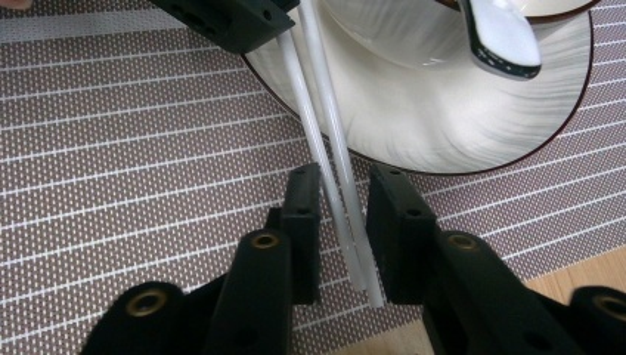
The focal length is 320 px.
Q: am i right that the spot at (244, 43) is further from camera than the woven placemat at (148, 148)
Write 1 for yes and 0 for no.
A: 0
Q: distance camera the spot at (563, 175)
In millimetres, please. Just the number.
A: 170
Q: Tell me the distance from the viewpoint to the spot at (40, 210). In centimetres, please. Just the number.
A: 11.8
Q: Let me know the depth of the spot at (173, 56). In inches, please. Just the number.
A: 5.6
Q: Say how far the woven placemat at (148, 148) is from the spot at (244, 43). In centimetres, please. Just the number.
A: 6.1
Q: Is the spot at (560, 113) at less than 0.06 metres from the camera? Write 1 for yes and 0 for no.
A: 0
